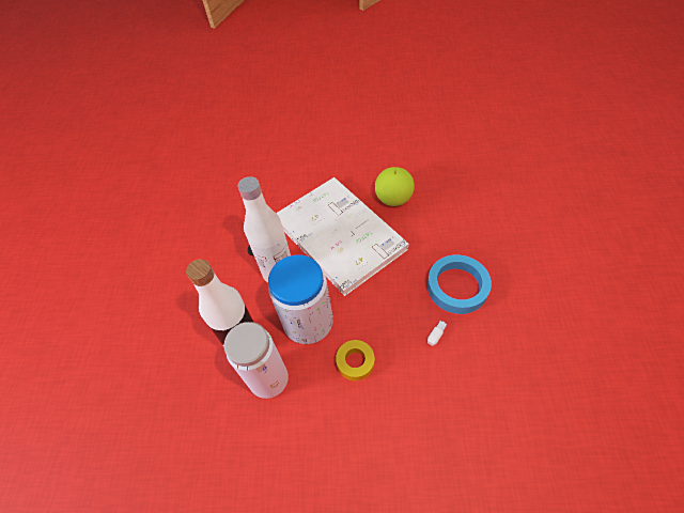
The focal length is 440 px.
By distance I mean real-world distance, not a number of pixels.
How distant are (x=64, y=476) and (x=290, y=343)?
37.4cm

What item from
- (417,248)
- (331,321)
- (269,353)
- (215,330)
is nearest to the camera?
(269,353)

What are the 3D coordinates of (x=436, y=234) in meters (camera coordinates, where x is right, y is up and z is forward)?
(0.181, 0.042, 0.835)

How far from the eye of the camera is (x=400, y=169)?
33.18 inches

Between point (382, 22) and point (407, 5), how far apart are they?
11.9cm

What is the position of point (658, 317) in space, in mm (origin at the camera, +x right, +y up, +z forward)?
(518, -100, 714)

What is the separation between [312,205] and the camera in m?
0.868

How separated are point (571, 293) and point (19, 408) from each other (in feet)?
3.035

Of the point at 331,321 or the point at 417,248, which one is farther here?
the point at 417,248

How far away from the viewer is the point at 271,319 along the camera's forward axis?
75.6 centimetres

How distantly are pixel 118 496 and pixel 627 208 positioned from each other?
99.3 cm

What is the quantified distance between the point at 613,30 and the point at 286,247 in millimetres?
1104

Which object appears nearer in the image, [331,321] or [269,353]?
[269,353]

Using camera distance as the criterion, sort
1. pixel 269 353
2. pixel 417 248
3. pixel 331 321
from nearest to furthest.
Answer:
pixel 269 353, pixel 331 321, pixel 417 248

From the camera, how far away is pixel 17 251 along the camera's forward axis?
875 millimetres

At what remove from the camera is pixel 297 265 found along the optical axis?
63.6 cm

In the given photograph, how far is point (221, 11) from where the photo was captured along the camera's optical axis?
4.289ft

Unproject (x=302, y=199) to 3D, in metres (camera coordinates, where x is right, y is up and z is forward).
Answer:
(-0.079, 0.115, 0.879)

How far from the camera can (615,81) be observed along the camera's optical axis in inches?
41.53

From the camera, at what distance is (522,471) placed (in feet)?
1.975

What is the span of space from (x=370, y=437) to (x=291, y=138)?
0.675 metres

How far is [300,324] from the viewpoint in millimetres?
657

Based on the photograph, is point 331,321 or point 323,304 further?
point 331,321
